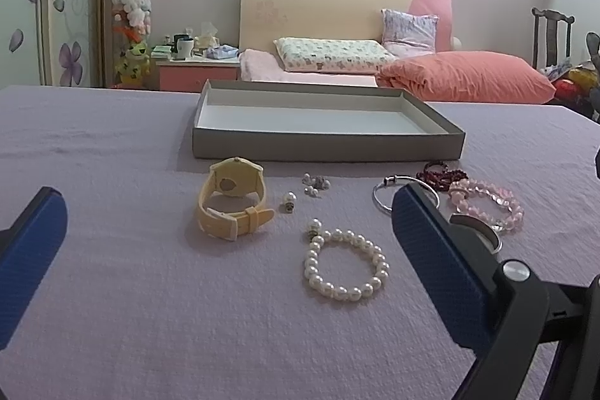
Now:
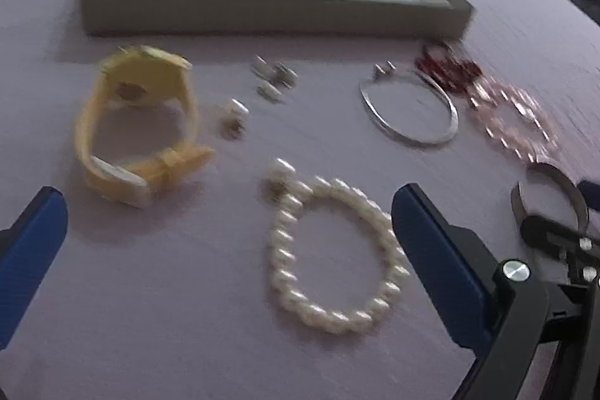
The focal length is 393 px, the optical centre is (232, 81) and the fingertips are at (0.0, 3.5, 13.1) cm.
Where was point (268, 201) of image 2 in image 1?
[306, 241]
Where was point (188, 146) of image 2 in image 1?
[261, 207]
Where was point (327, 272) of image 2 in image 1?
[338, 275]
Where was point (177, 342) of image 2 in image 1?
[248, 298]
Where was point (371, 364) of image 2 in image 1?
[361, 319]
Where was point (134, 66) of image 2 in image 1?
[231, 167]
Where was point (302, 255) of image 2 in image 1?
[324, 265]
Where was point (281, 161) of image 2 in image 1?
[316, 221]
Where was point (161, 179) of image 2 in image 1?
[245, 221]
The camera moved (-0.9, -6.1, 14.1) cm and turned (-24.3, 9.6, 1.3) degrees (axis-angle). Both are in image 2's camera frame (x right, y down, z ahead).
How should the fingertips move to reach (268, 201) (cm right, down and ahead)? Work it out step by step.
Match in image 1: (306, 241)
Lens distortion: too large to triangulate
Estimated depth ≈ 17.5 cm
Right of the camera ≈ 1.6 cm
Down from the camera ≈ 5.5 cm
Offset = (right, down, depth) - fingertips = (1.6, 5.5, 17.5) - (0.0, 3.5, 13.1) = (1.6, 2.0, 4.4) cm
Is that point where the fingertips would close? no
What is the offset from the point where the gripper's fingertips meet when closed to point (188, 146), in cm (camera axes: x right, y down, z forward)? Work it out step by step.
Match in image 1: (261, 207)
Lens distortion: small
Corrected for the turn = (261, 207) rotated by (24.3, -9.6, -1.3) degrees = (195, 36)
Parallax in y = 36 - 146 = -110 px
Pixels from centre = 36 - 81 = -45 px
Depth = (focal length * move down - pixels from centre * move ahead) / parallax = (393 * (-6.1) - (-45) * 14.1) / (-110) = (-2397.3 - (-634.5)) / (-110) = -1762.8 / (-110) = 16.0 cm
Right of the camera = (x - centre x) * depth / focal length = (188 - 232) * 16.0 / 393 = -1.8 cm
Down from the camera = (y - centre y) * depth / focal length = (146 - 81) * 16.0 / 393 = 2.6 cm
Offset = (right, down, depth) - fingertips = (-1.8, 2.6, 16.0) - (0.0, 3.5, 13.1) = (-1.8, -0.9, 2.9) cm
Is that point where the fingertips would close? no
